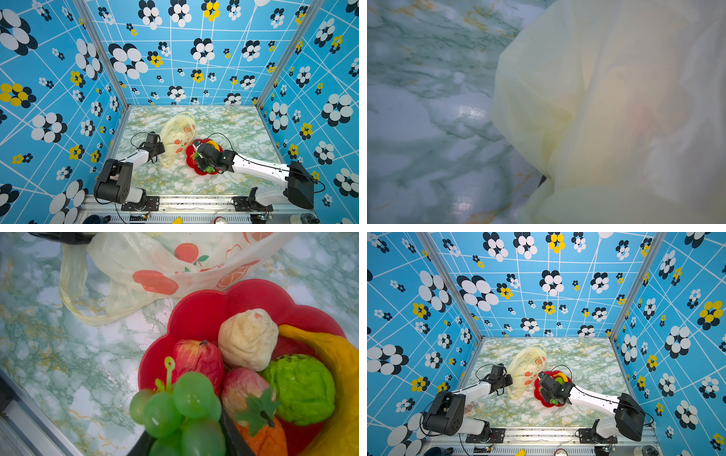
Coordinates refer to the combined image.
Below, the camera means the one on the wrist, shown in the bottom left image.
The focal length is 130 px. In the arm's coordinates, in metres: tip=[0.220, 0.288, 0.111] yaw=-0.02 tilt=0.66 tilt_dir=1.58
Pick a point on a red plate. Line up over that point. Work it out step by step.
Red plate: at (202, 313)
Spot straight below the gripper: (188, 390)
Offset right in the image: about 0.019 m
Offset up in the image: about 0.102 m
Image right, in the arm's axes = (cos(yaw), sin(yaw)) = (cos(-0.02), sin(-0.02)) = (1.000, -0.020)
Image up, in the arm's axes = (-sin(yaw), cos(yaw)) = (0.020, 1.000)
Move = offset right * image right + offset up * image up = 0.019 * (1.000, -0.020) + 0.102 * (0.020, 1.000) = (0.021, 0.102) m
Goal = tip + move = (0.220, 0.288) + (0.021, 0.102) = (0.241, 0.390) m
Distance to move = sqrt(0.021^2 + 0.102^2) = 0.104 m
Lined up before the move (within 0.02 m)? 0.104 >= 0.02, so no
